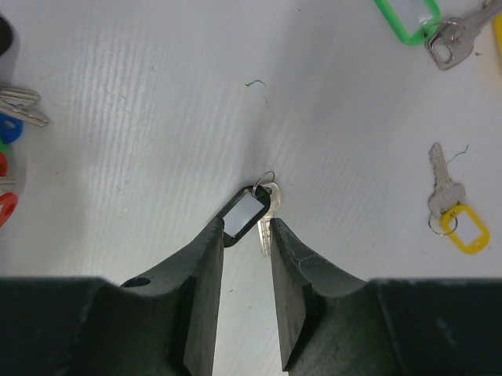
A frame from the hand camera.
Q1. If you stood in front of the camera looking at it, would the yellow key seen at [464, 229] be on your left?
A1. yes

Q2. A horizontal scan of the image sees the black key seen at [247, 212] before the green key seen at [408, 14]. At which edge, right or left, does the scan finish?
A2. right

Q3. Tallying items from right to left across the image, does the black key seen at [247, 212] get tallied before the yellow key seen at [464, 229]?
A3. no

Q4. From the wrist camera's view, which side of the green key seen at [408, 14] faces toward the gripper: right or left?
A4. left

